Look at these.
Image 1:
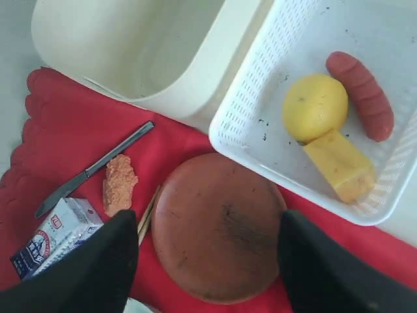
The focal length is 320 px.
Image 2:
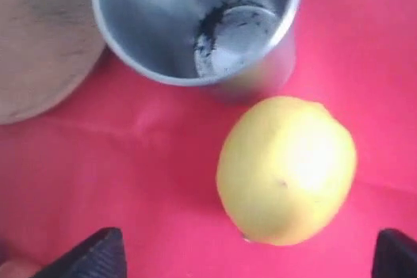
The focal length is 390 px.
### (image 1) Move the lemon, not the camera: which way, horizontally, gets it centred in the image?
left

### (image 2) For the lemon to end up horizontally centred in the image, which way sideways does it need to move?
left

